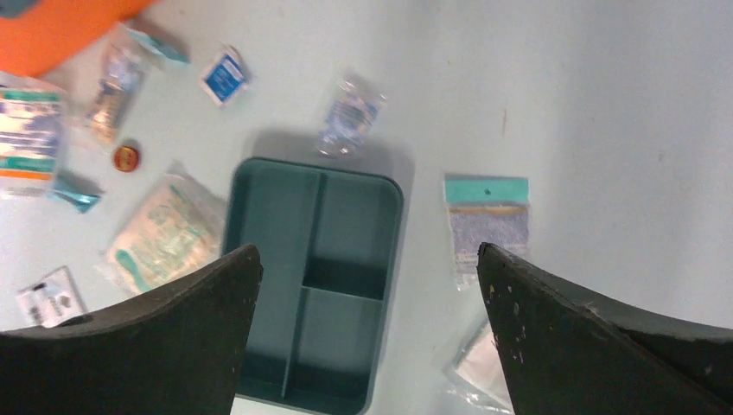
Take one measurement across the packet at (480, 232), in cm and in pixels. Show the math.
Physical span ~ 6.9 cm
Edges: (451, 232), (528, 232)
Span in pixels = 528 - 451 = 77 px
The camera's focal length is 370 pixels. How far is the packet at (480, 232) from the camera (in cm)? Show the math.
Depth = focal length * physical span / span in pixels = 370 * 6.9 / 77 = 33.2 cm
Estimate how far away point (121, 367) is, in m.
0.066
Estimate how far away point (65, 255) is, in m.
0.379
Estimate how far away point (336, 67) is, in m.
0.358
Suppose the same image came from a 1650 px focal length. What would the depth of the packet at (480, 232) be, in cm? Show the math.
Depth = focal length * physical span / span in pixels = 1650 * 6.9 / 77 = 147.9 cm
